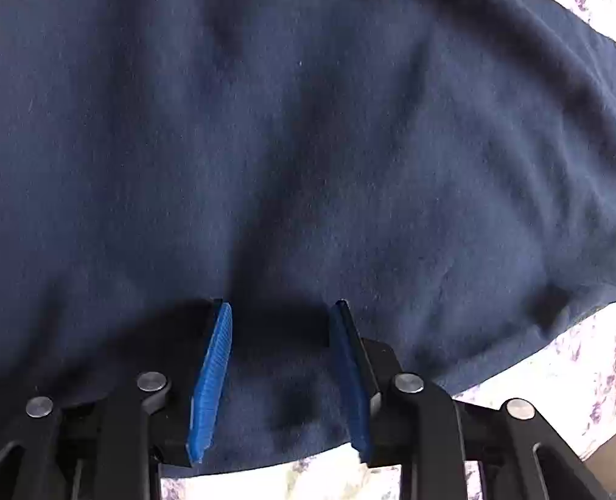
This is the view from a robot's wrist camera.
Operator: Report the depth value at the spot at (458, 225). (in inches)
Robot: About 5.5 in
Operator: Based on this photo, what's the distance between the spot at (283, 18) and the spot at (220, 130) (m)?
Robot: About 0.050 m
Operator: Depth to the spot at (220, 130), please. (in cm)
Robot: About 11.1 cm
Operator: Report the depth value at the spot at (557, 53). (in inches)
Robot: About 5.3 in
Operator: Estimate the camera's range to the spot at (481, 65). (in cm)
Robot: About 14.1 cm
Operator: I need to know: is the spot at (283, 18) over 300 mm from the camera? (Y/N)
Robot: N
